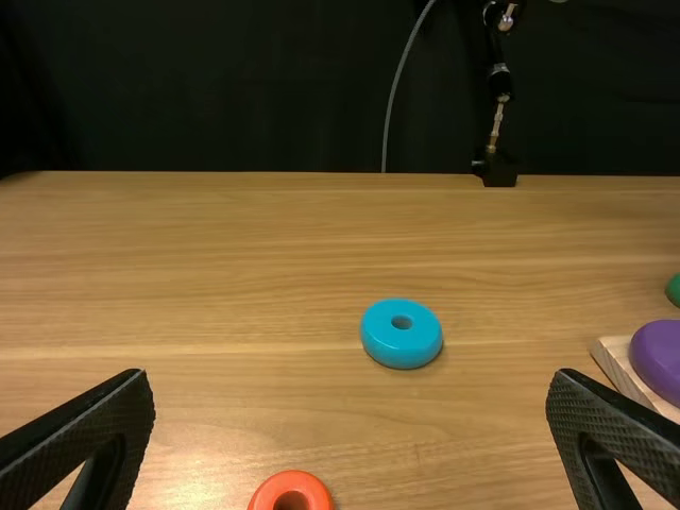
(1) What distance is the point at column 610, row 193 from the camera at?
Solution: ~23.1 inches
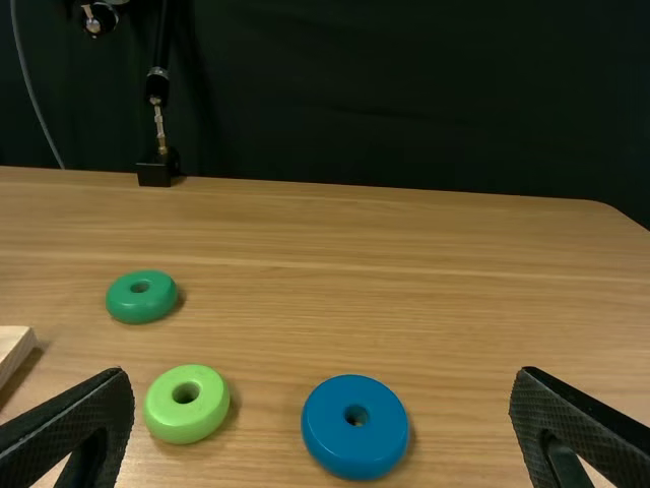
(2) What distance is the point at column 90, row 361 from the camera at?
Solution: ~11.6 inches
